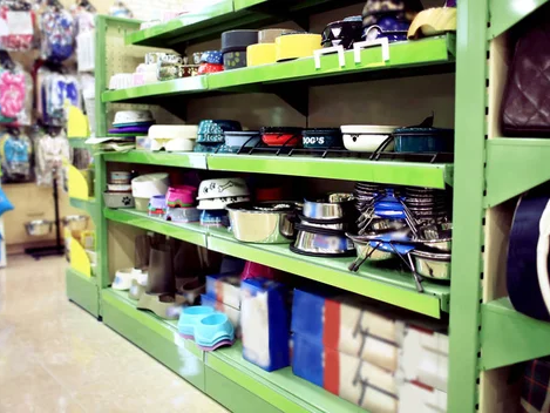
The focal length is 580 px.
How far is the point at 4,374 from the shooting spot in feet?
9.68

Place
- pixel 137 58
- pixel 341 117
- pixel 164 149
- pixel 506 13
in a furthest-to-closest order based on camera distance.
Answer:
pixel 137 58, pixel 164 149, pixel 341 117, pixel 506 13

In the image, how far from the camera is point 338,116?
271 cm

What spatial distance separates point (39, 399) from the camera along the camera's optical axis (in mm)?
2661

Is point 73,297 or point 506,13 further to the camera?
point 73,297

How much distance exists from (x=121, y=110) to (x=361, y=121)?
181 centimetres

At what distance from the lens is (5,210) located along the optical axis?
5372mm

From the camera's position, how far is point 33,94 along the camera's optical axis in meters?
6.20

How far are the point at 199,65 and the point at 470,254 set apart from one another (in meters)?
1.75

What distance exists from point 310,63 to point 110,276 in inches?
92.7

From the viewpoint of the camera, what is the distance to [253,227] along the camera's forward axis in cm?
243

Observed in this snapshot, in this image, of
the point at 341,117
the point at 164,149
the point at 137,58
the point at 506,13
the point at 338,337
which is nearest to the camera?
the point at 506,13

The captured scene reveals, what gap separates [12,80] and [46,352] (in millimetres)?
3611

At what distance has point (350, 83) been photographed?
103 inches

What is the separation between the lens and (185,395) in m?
2.64

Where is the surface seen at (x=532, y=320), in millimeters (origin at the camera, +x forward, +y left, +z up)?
(1387, -631, -280)

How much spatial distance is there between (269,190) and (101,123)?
4.66ft

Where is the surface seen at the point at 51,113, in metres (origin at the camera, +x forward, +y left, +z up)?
(6.11, 2.32, 0.97)

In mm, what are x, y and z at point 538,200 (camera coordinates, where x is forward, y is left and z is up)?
(1346, -626, 15)

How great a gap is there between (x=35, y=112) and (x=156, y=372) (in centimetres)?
431

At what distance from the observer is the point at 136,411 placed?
8.23 feet

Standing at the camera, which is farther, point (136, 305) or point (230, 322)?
point (136, 305)

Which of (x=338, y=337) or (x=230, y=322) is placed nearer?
(x=338, y=337)
